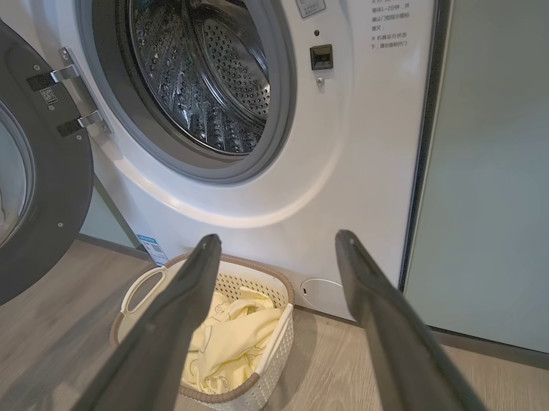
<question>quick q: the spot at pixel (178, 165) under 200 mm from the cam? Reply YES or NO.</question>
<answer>NO</answer>
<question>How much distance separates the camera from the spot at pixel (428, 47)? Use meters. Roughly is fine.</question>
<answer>~0.21 m</answer>
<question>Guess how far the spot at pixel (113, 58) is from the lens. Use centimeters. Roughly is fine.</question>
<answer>~41 cm</answer>
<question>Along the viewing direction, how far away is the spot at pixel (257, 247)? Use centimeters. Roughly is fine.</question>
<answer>~49 cm</answer>
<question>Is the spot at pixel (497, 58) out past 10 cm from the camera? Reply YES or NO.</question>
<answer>YES</answer>
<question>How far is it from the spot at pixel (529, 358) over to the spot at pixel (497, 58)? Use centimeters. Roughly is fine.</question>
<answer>~49 cm</answer>
